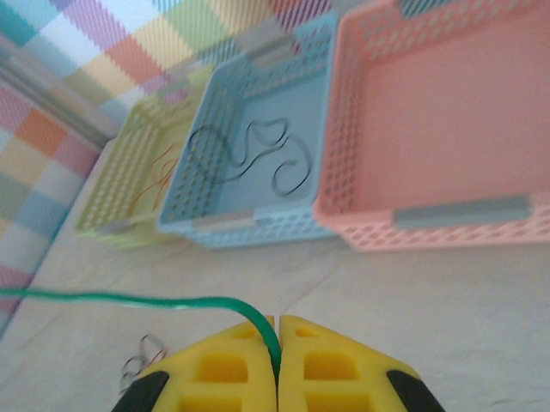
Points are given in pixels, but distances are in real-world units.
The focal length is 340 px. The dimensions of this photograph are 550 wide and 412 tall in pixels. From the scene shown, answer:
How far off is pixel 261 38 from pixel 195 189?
299 mm

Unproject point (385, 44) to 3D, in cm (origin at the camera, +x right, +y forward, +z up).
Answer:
(14.3, 42.0, 20.5)

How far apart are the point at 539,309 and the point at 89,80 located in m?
0.848

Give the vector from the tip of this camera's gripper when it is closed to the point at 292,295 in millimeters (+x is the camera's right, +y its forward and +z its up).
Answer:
(21, 255, -56)

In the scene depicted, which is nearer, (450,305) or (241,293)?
(450,305)

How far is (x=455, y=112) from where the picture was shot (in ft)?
1.145

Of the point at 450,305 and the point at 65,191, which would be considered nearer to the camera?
the point at 450,305

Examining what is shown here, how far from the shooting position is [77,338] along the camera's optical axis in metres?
0.510

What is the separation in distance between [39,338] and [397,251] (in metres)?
0.598

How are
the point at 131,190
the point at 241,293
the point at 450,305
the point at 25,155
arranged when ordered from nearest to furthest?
1. the point at 450,305
2. the point at 241,293
3. the point at 131,190
4. the point at 25,155

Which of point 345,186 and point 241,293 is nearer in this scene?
point 345,186

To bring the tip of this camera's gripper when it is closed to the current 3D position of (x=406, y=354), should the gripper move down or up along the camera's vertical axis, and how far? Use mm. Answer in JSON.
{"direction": "down", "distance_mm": 81}

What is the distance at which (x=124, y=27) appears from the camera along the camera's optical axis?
60.0 cm

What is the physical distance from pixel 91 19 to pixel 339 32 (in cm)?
46.9

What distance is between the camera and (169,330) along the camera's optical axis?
41.6 centimetres

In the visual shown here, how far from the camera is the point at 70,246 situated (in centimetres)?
67.7

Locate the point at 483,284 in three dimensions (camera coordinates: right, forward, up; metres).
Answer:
(0.166, 0.262, -0.061)

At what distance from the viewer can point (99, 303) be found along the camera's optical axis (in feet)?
1.726

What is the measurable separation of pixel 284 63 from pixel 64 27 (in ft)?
1.463

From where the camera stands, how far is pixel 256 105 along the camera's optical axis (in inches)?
21.90

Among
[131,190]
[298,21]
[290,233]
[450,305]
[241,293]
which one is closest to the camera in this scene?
[450,305]

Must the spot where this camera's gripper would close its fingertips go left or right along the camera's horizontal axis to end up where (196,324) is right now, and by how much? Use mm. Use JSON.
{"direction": "left", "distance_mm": 90}

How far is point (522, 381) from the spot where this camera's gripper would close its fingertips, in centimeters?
22.5

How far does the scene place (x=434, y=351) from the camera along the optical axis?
0.843 feet

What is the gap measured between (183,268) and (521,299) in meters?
0.372

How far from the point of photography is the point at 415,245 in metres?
0.291

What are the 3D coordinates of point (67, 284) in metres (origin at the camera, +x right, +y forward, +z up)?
(-0.370, 0.609, -0.141)
